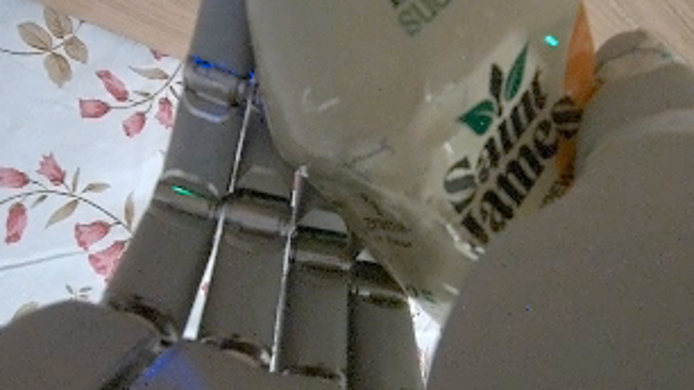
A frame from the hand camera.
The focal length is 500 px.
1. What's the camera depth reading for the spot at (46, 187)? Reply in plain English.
In camera coordinates, the spot at (46, 187) has a depth of 341mm.
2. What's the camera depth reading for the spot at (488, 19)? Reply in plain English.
Judging by eye, the spot at (488, 19) is 91mm from the camera.
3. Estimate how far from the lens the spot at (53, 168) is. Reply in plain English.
The camera's distance to the spot at (53, 168) comes out to 345mm.
